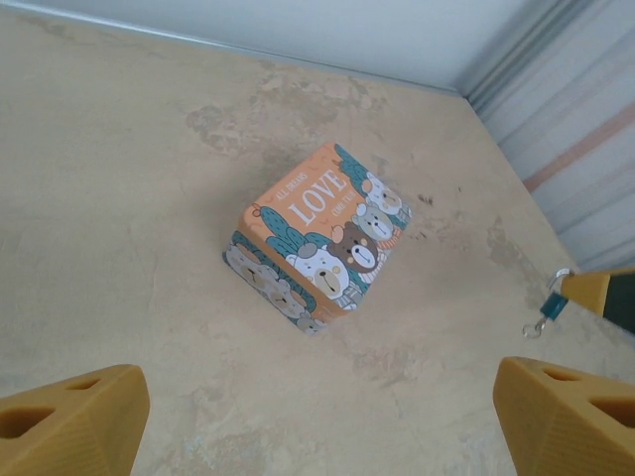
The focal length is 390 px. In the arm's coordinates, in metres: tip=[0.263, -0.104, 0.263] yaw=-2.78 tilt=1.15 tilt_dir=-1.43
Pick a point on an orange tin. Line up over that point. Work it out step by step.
Orange tin: at (313, 238)
Spot straight below the gripper: (163, 470)
Error right in the image ≈ 0.080 m
Error up in the image ≈ 0.181 m
Image right, in the arm's axes = (cos(yaw), sin(yaw)) = (cos(-2.78), sin(-2.78)) = (-0.935, -0.354)
Image up, in the arm's axes = (-sin(yaw), cos(yaw)) = (0.354, -0.935)
Move = error right · image right + error up · image up = 0.080 · (-0.935, -0.354) + 0.181 · (0.354, -0.935) = (-0.011, -0.198) m
New position = tip + move = (0.263, -0.104) + (-0.011, -0.198) = (0.252, -0.302) m
Distance to move = √((-0.011)² + (-0.198)²) = 0.198 m
Lined up to begin with (within 0.02 m)? 0.198 ≥ 0.02, so no
